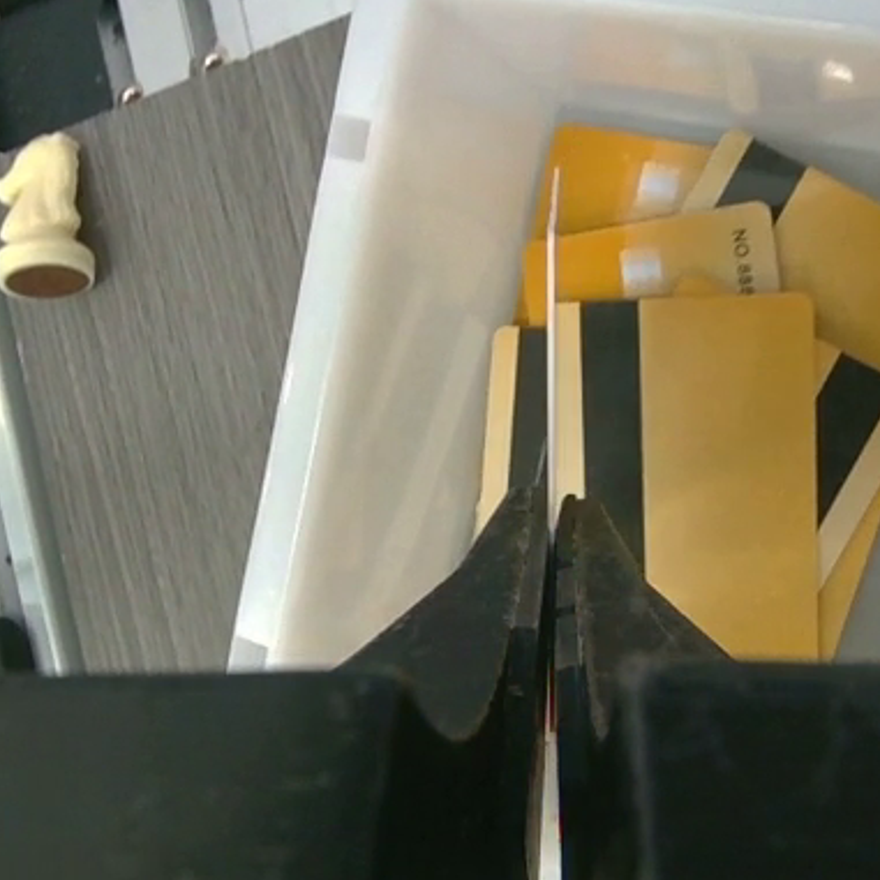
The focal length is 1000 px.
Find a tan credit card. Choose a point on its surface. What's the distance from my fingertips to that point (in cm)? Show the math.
Where the fingertips would meet: at (542, 525), depth ≈ 14.9 cm
Tan credit card: at (867, 259), depth ≈ 19.5 cm
Forward = object depth - fingertip depth = 19.5 - 14.9 = 4.6 cm
Right of the fingertips ≈ 6.3 cm
Down from the fingertips ≈ -4.6 cm
Total distance = sqrt(forward^2 + right^2 + down^2) = sqrt(4.6^2 + 6.3^2 + (-4.6)^2) = 9.1 cm
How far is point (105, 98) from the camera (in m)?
0.29
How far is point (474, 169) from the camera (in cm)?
18.9
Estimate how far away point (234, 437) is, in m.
0.26
